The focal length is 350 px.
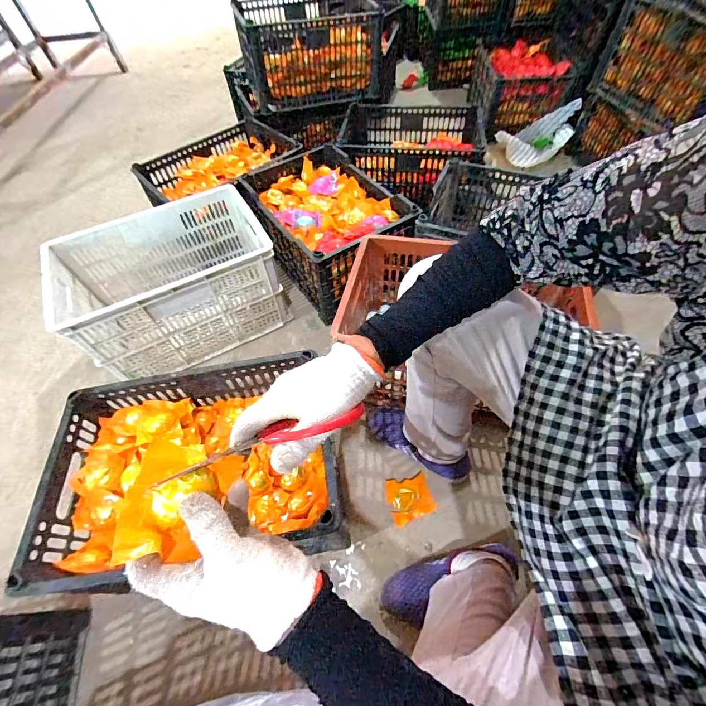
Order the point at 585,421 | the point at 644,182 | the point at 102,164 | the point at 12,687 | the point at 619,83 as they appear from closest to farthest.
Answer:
the point at 644,182, the point at 585,421, the point at 12,687, the point at 619,83, the point at 102,164

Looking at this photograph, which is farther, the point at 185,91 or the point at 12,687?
the point at 185,91

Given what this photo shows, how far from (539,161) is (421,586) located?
142.0cm

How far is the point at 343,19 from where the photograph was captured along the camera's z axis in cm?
105.0

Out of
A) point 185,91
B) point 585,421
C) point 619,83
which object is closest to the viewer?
point 585,421

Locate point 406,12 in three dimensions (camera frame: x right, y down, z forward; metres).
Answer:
(0.270, -1.726, 1.761)

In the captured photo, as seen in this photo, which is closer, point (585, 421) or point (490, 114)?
point (585, 421)

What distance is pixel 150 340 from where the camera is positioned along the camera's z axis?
802 millimetres

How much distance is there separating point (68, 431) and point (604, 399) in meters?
0.801

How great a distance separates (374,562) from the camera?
2.124 ft

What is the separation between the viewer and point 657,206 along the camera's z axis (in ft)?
0.723

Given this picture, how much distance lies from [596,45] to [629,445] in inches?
59.95

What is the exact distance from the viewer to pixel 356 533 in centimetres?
67.2

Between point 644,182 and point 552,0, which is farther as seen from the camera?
point 552,0

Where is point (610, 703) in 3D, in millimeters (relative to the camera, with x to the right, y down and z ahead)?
(195, 266, 263)

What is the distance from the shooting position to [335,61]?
45.75 inches

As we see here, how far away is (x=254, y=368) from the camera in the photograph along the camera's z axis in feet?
2.102

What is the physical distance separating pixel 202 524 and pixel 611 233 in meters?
0.369

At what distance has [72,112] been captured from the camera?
5.469 ft

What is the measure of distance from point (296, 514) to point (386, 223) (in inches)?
27.11

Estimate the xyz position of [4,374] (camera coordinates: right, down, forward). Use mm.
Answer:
(-936, 58, 932)

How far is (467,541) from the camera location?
2.157ft

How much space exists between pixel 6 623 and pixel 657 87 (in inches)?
71.37
